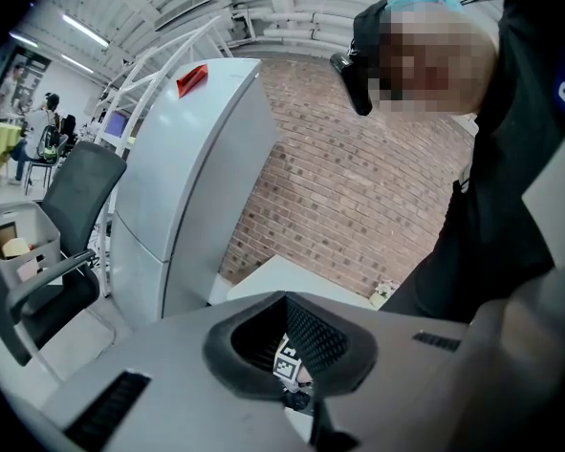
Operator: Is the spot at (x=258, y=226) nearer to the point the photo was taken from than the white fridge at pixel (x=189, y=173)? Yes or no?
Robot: no
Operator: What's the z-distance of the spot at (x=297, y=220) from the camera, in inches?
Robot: About 37.5 in.
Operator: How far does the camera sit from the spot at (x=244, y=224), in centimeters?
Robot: I'd say 103.0 cm.
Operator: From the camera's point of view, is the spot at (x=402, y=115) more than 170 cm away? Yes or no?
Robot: no
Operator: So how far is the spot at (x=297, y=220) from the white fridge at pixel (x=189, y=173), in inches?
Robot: About 27.2 in, straight-line.
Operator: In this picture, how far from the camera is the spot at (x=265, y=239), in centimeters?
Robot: About 100.2 cm.
